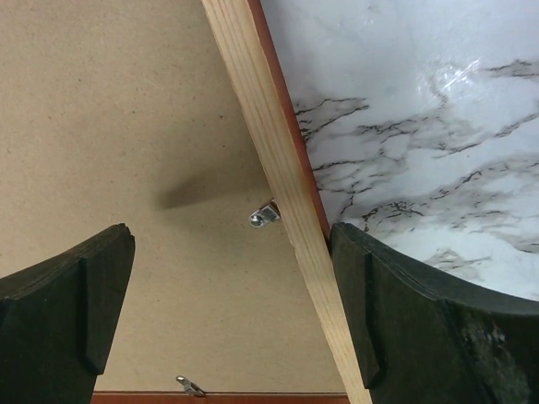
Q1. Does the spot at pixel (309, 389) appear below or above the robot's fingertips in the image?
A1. In the image, the spot at pixel (309, 389) is below the robot's fingertips.

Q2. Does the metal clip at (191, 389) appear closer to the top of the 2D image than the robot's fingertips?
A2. No.

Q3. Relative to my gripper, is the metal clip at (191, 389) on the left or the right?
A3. Left, as far as I can tell.

